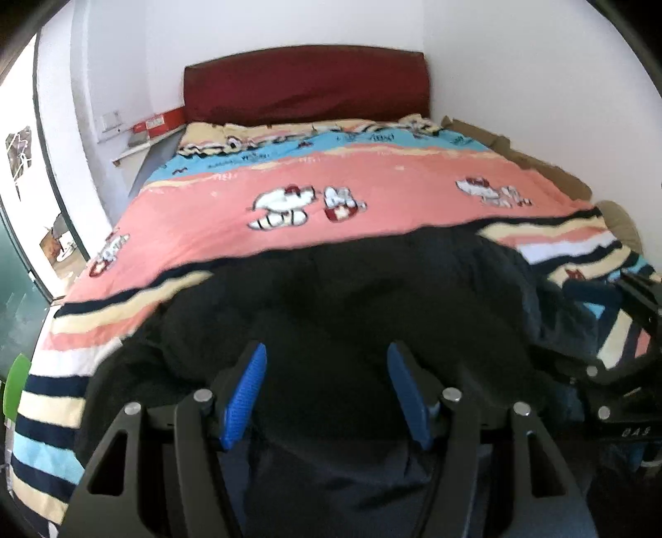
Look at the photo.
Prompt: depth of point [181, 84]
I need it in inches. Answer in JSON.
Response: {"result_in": 39.0}

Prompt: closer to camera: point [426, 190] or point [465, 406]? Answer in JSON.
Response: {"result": "point [465, 406]"}

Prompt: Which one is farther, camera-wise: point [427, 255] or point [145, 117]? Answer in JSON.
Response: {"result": "point [145, 117]"}

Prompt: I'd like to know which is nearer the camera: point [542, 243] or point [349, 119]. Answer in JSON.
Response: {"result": "point [542, 243]"}

